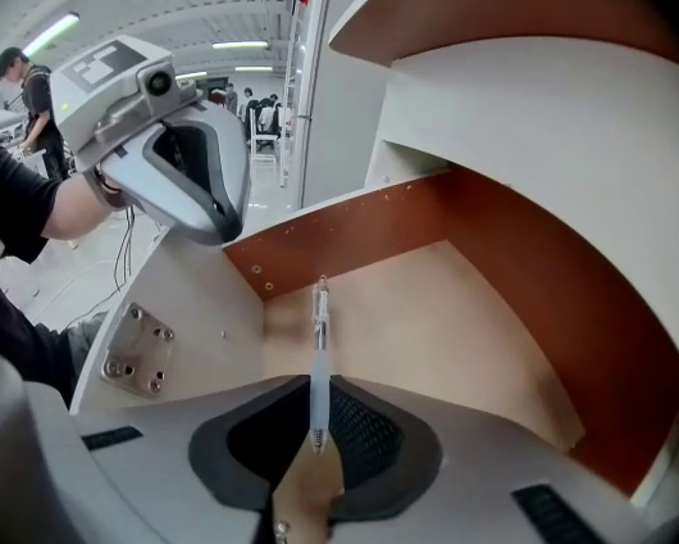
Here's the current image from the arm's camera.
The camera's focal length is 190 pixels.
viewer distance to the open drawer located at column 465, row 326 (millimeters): 174
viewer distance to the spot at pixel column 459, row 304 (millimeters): 192
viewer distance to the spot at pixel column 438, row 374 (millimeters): 153
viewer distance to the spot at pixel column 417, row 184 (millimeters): 202
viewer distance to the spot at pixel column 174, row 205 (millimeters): 75
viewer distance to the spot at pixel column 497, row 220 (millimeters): 162
